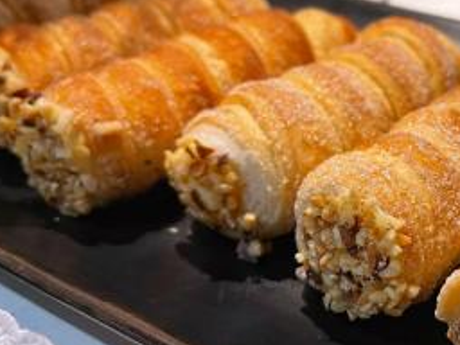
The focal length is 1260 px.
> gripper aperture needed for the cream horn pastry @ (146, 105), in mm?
41 millimeters.
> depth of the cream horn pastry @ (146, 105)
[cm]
42.9 centimeters.
